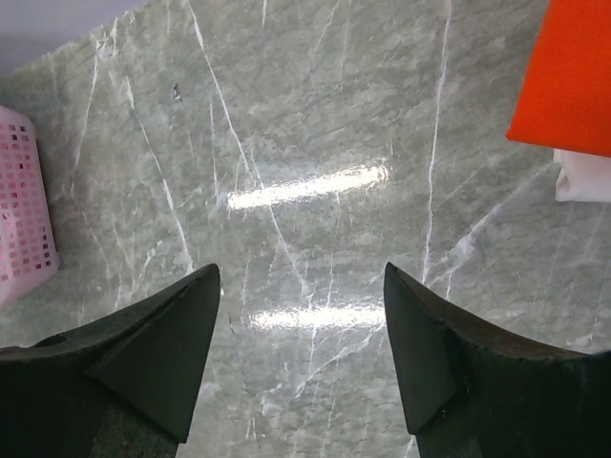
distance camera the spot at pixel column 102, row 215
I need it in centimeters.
42.3 cm or so.
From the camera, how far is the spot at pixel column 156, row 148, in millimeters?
It's roughly 378 mm from the lens.
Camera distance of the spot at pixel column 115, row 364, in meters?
Roughly 0.073 m.
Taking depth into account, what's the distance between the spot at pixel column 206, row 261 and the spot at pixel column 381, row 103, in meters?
About 0.225 m.
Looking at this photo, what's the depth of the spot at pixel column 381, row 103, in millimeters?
I'd say 290 mm.
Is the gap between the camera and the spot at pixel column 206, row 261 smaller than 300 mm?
no
